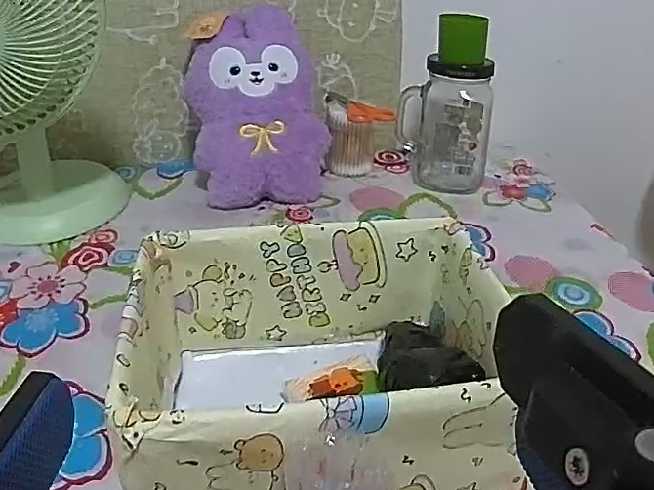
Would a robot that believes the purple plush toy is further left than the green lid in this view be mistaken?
No

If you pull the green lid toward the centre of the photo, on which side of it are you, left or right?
Left

